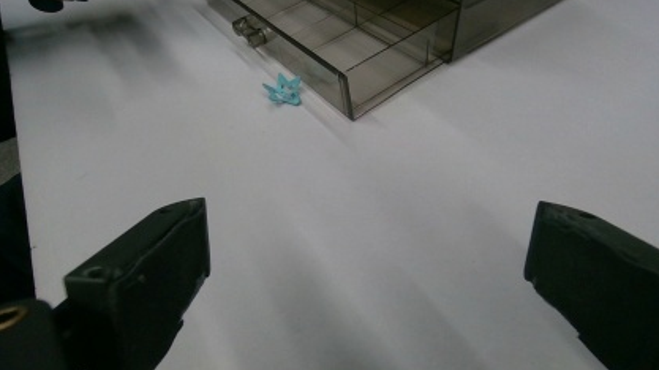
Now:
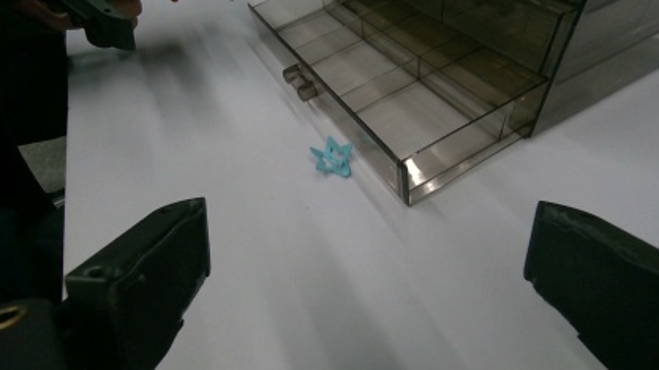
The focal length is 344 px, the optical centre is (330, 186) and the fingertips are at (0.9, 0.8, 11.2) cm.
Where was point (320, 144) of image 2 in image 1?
[272, 82]
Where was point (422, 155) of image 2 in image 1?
[362, 77]
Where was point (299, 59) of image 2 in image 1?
[249, 10]
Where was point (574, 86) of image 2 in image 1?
[481, 15]
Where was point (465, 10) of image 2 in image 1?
out of view
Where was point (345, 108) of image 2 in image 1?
[289, 40]
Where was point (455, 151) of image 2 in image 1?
[390, 74]
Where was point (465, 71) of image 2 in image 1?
[396, 18]
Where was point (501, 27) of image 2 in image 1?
out of view
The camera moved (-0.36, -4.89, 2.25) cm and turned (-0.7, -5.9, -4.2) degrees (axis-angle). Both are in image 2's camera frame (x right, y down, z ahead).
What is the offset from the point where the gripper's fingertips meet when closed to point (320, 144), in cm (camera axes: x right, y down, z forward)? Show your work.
In image 1: (272, 82)
Lens distortion: small
With the camera's turn undone = (272, 82) rotated by (0.7, 5.9, 4.2) degrees = (316, 76)
Shift in y = 76 - 144 = -68 px
Pixels from centre = 76 - 186 = -110 px
Depth = (focal length × move down - pixels from centre × move ahead) / shift = (344 × (-4.89) - (-110) × 2.25) / (-68) = (-1682.16 - (-247.5)) / (-68) = -1434.66 / (-68) = 21.1 cm
Right of the camera = (x - centre x) × depth / focal length = (320 - 330) × 21.1 / 344 = -0.6 cm
Down from the camera = (y - centre y) × depth / focal length = (144 - 186) × 21.1 / 344 = -2.6 cm
Offset = (right, down, depth) - fingertips = (-0.6, -2.6, 21.1) - (0.9, 0.8, 11.2) = (-1.5, -3.4, 9.9) cm
Between the fingers? no
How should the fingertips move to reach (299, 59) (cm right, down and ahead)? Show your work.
In image 1: (249, 10)
Lens distortion: small
With the camera's turn undone = (249, 10) rotated by (0.7, 5.9, 4.2) degrees = (298, 4)
Shift in y = 4 - 59 = -55 px
Pixels from centre = 4 - 186 = -182 px
Depth = (focal length × move down - pixels from centre × move ahead) / shift = (344 × (-4.89) - (-182) × 2.25) / (-55) = (-1682.16 - (-409.5)) / (-55) = -1272.66 / (-55) = 23.1 cm
Right of the camera = (x - centre x) × depth / focal length = (299 - 330) × 23.1 / 344 = -2.1 cm
Down from the camera = (y - centre y) × depth / focal length = (59 - 186) × 23.1 / 344 = -8.5 cm
Offset = (right, down, depth) - fingertips = (-2.1, -8.5, 23.1) - (0.9, 0.8, 11.2) = (-3.0, -9.3, 11.9) cm
Between the fingers? no
